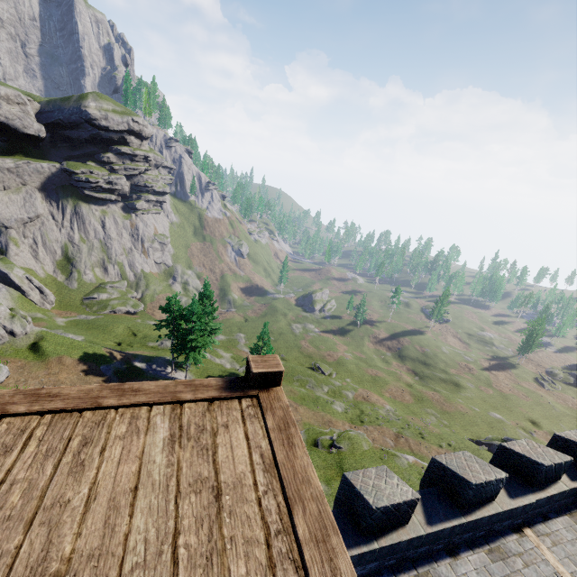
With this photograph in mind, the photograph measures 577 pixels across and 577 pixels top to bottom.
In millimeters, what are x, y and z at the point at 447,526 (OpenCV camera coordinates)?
(3990, 5980, 7234)

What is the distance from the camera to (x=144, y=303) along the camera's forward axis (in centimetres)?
6988

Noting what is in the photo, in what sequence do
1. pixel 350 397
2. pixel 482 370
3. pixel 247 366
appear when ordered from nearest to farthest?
pixel 247 366 < pixel 350 397 < pixel 482 370

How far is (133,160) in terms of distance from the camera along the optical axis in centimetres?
7338

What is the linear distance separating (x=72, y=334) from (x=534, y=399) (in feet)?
308

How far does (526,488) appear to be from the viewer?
341 inches

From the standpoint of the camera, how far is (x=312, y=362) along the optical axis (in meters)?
60.2

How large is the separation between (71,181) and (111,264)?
19777 millimetres

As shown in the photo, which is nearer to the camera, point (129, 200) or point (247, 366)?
point (247, 366)

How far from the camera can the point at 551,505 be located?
351 inches

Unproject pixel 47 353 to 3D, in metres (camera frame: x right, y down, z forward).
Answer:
(-28.74, 7.79, 34.38)

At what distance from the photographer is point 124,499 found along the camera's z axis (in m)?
1.74

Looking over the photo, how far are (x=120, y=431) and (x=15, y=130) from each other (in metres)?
82.5

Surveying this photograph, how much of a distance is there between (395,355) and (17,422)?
83520 millimetres

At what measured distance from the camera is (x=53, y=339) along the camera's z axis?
36.3 m

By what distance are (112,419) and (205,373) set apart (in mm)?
46816

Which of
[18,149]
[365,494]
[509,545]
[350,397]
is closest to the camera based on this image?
[365,494]

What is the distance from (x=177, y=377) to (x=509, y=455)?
135 feet

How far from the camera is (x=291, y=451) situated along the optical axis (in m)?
2.17

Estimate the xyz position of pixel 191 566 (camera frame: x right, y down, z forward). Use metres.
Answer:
(-0.50, 1.44, 1.49)

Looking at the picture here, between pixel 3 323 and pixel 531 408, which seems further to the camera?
pixel 531 408

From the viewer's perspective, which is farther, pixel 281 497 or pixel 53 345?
pixel 53 345

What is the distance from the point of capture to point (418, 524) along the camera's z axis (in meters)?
7.18
